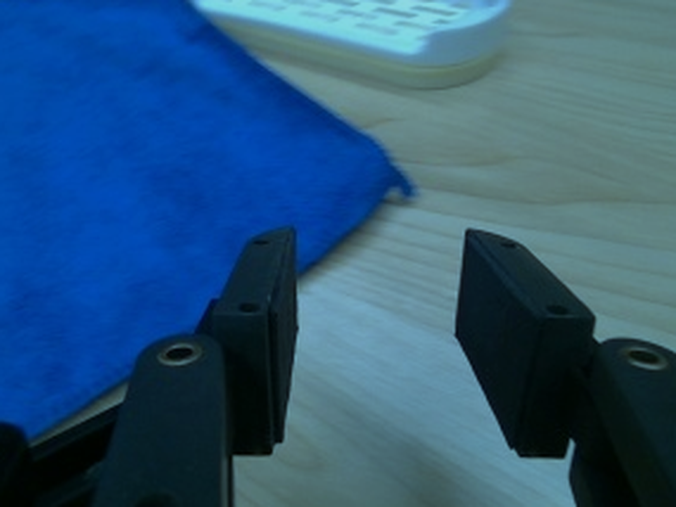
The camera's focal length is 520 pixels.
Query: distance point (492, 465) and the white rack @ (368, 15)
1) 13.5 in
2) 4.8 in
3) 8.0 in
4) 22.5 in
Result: 3)
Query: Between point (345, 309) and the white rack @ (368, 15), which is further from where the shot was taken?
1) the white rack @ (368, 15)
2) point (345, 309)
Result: 1)
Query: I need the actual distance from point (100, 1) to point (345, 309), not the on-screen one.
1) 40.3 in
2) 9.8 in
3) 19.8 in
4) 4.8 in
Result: 2)
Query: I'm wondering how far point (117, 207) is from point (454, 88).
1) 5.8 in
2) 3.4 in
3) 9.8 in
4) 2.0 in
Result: 1)
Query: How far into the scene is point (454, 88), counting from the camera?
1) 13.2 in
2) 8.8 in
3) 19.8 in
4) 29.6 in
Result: 2)
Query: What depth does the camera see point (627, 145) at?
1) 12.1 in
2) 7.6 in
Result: 2)
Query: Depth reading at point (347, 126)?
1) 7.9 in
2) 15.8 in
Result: 1)
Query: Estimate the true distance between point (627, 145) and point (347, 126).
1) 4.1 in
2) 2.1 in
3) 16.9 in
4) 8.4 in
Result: 1)
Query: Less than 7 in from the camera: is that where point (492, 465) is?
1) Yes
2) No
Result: 1)
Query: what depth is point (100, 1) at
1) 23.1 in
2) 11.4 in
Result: 2)
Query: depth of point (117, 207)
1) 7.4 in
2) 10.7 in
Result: 1)
